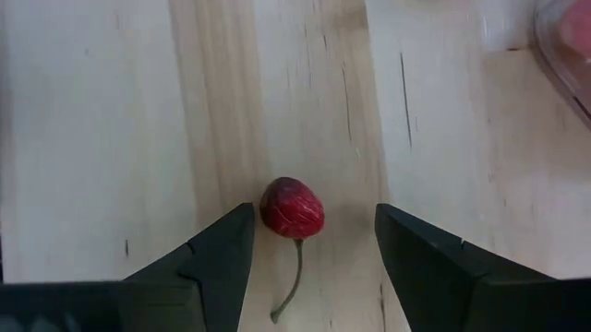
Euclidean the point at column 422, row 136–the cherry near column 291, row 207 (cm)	5.7
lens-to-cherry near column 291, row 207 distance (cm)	9.3
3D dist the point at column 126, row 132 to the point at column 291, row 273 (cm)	7.7
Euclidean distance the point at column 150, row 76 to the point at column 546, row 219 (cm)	15.7
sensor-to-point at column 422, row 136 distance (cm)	11.2
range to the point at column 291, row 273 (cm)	10.7
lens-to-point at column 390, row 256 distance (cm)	9.5
